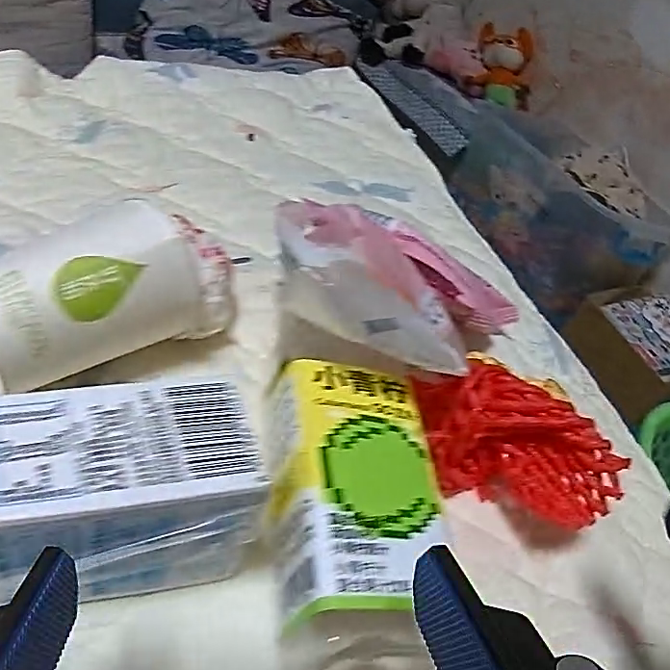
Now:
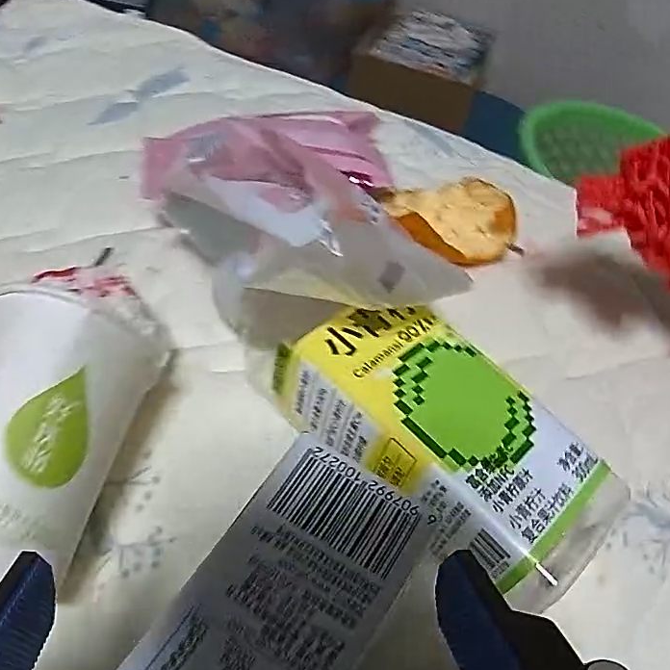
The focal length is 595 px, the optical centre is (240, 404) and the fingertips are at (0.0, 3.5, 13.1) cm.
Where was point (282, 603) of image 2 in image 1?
[115, 438]
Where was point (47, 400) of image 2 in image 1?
[106, 265]
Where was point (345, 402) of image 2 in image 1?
[295, 414]
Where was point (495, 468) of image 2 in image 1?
[361, 525]
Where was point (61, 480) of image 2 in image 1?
[78, 317]
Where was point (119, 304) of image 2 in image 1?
[208, 266]
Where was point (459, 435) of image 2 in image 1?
[354, 486]
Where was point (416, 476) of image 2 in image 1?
[298, 488]
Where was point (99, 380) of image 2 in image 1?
[149, 283]
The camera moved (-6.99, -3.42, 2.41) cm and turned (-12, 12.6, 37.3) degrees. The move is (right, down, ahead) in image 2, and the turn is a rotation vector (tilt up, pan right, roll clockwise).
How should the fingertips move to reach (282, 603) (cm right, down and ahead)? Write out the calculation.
Same point in image 1: (115, 438)
Lens distortion: small
With the camera's turn undone = (115, 438) rotated by (12, -12.6, -37.3) degrees = (-10, 436)
Disparity in x = -10 − 282 = -292 px
Pixels from centre = -10 − 240 = -250 px
Depth = (focal length × move right − pixels from centre × move ahead) / disparity = (595 × (-6.99) − (-250) × 2.41) / (-292) = (-4159.05 − (-602.5)) / (-292) = -3556.55 / (-292) = 12.2 cm
Right of the camera ≈ 0.9 cm
Down from the camera ≈ 4.3 cm
From the fingertips = (right, down, depth) − fingertips = (0.9, 4.3, 12.2) − (0.0, 3.5, 13.1) = (0.9, 0.8, -0.9) cm
Would the fingertips close on that exact spot? yes
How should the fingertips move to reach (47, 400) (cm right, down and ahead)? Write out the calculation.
Same point in image 1: (106, 265)
Lens distortion: small
With the camera's turn undone = (106, 265) rotated by (12, -12.6, -37.3) degrees = (-156, 290)
Disparity in x = -156 − 47 = -203 px
Pixels from centre = -156 − 240 = -396 px
Depth = (focal length × move right − pixels from centre × move ahead) / disparity = (595 × (-6.99) − (-396) × 2.41) / (-203) = (-4159.05 − (-954.36)) / (-203) = -3204.69 / (-203) = 15.8 cm
Right of the camera ≈ -5.3 cm
Down from the camera ≈ -0.1 cm
From the fingertips = (right, down, depth) − fingertips = (-5.3, -0.1, 15.8) − (0.0, 3.5, 13.1) = (-5.3, -3.6, 2.7) cm
Would the fingertips close on that exact spot? no
